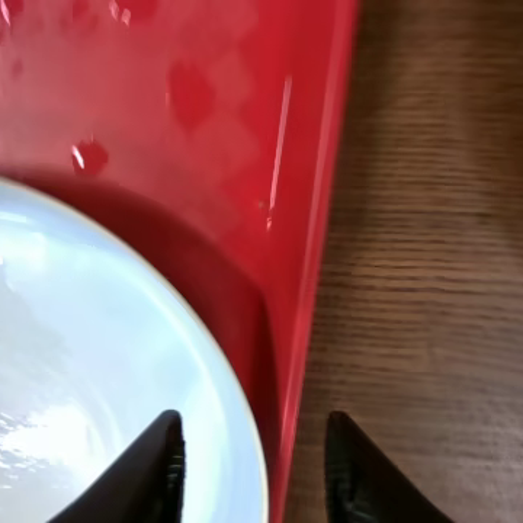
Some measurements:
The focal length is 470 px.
gripper move toward the tray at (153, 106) - left 0.03 m; up 0.06 m; forward 0.07 m
the plate at (2, 343) L-R distance from jaws - left 0.08 m
camera-to-plate at (2, 343) distance - 0.15 m
